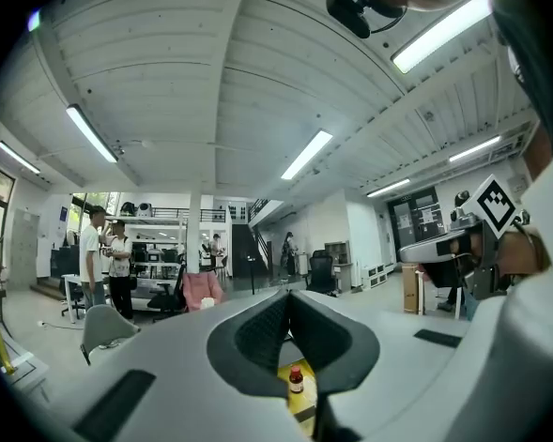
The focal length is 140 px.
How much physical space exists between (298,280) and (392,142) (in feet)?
13.280

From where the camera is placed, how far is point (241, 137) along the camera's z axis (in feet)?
6.480

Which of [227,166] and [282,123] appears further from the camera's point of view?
[227,166]

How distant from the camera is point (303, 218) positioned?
5.244 metres

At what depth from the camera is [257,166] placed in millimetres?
2803

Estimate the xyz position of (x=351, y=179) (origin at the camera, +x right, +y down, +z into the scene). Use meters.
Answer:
(1.980, -1.104, 3.384)

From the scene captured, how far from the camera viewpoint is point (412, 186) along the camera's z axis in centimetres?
344.6

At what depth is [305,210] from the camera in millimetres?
5170

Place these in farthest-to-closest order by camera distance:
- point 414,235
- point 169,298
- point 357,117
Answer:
1. point 414,235
2. point 169,298
3. point 357,117

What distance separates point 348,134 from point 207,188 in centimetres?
319.7

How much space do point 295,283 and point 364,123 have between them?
12.523 ft

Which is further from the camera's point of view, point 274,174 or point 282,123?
point 274,174

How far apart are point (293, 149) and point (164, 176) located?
9.653 feet

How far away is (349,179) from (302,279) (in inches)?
123.48

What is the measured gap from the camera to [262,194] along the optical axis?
377.0 cm

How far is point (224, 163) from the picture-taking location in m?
2.629

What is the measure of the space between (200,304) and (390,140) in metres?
4.265

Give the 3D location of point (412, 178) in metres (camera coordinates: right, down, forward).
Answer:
(3.795, -1.197, 2.897)

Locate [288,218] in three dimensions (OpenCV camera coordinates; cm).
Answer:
(51.5, -11.8, 597.2)

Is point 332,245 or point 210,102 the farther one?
point 332,245

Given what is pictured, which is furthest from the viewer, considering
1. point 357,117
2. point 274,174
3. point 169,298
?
point 274,174

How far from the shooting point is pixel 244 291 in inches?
125.37

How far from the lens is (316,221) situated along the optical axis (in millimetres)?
4640
